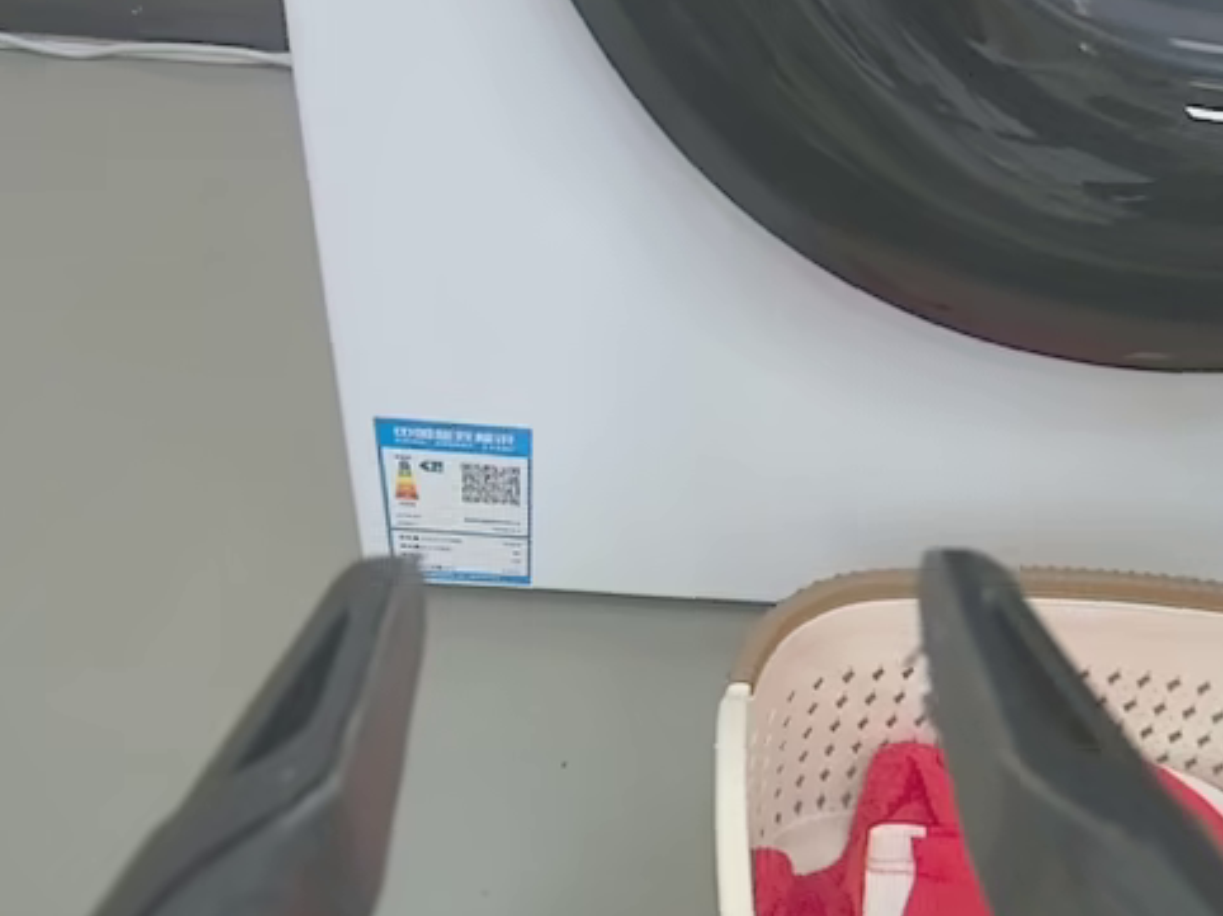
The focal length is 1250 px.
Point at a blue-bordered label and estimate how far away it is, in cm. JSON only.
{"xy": [452, 465], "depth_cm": 57.7}
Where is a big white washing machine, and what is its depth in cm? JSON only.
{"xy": [1163, 21], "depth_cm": 41.2}
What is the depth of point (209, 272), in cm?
85.8
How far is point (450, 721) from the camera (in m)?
0.610
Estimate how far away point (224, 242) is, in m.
0.880
